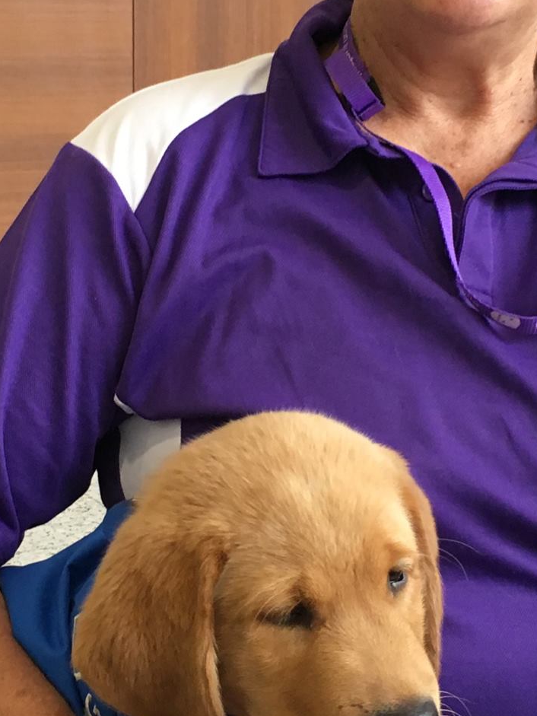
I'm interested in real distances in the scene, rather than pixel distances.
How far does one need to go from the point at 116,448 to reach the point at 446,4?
0.53 m

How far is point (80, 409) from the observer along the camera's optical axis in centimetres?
129

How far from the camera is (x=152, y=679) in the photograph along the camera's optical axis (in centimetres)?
103

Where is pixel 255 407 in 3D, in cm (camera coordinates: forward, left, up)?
(125, 1, -4)

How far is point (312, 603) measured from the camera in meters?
1.04

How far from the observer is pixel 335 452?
3.60 ft

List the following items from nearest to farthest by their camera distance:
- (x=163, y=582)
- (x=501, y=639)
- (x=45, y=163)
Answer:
(x=163, y=582) → (x=501, y=639) → (x=45, y=163)

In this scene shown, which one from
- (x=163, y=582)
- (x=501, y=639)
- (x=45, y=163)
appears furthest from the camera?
(x=45, y=163)

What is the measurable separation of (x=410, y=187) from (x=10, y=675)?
1.91 feet

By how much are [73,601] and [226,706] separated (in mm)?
189

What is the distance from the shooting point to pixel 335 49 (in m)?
1.55

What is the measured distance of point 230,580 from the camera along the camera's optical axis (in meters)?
1.04

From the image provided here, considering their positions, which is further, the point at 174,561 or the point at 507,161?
the point at 507,161

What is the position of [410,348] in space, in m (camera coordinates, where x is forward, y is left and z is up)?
(1.29, -0.13, 0.01)

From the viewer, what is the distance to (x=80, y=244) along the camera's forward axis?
1.29 metres

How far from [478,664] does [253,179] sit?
19.3 inches

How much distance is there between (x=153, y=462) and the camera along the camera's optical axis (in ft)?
4.26

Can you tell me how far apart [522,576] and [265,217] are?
1.32 ft

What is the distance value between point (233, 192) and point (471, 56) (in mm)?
291

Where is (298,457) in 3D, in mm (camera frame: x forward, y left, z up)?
(1080, -23, -75)

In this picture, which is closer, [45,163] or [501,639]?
[501,639]

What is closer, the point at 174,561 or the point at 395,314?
the point at 174,561

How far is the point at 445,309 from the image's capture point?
130 cm
